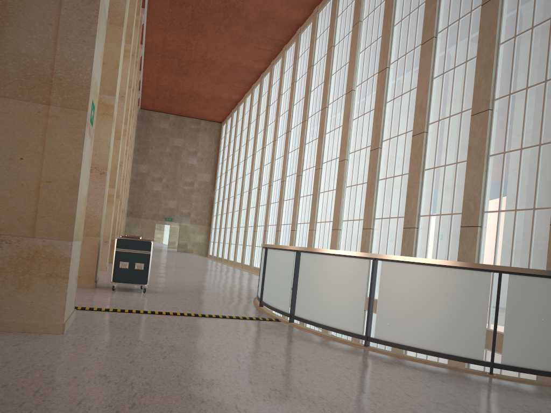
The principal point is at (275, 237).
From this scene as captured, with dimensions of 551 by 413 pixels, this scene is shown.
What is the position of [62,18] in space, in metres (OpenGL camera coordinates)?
(-3.31, 3.42, -7.41)

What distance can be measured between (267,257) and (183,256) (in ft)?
116

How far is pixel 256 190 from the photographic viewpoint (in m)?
41.2

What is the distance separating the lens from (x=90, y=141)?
328 inches

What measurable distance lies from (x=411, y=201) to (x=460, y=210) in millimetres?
2614

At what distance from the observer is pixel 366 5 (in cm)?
2354

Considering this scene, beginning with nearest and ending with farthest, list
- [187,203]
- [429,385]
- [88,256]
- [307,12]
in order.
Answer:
[429,385]
[88,256]
[307,12]
[187,203]

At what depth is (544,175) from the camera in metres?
12.1

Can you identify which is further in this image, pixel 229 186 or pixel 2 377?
pixel 229 186

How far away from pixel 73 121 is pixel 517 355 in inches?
311

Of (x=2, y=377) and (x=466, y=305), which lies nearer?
(x=2, y=377)

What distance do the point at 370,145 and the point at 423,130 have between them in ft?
14.1

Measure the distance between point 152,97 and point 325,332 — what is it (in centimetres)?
4023

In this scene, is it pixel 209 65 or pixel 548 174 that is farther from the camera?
pixel 209 65

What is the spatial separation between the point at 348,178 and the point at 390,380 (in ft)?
57.5

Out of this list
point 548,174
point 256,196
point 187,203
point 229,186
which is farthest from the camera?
point 187,203

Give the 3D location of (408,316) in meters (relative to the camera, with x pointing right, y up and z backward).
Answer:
(2.35, -1.39, -8.40)

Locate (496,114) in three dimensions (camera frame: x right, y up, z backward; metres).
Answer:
(6.52, 3.62, -14.02)

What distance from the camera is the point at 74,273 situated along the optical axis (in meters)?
8.19

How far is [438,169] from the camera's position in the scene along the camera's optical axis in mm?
16448

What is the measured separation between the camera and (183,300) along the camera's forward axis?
12.9m

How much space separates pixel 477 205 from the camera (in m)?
14.2

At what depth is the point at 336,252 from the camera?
9.64 meters
